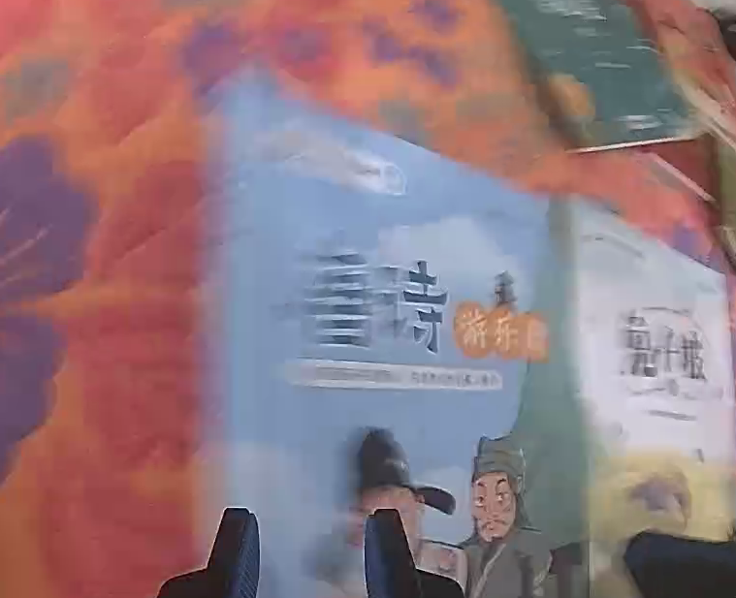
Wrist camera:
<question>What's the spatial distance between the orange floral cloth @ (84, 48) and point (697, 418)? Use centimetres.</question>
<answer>35.5 cm</answer>
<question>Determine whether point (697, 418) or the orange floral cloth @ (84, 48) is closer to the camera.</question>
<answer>the orange floral cloth @ (84, 48)</answer>
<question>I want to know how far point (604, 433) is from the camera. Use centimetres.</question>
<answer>26.2 cm</answer>
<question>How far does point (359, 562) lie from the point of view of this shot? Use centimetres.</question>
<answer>18.3 cm</answer>
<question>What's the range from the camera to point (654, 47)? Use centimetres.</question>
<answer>38.9 cm</answer>
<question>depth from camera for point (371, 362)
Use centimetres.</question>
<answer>20.3 cm</answer>
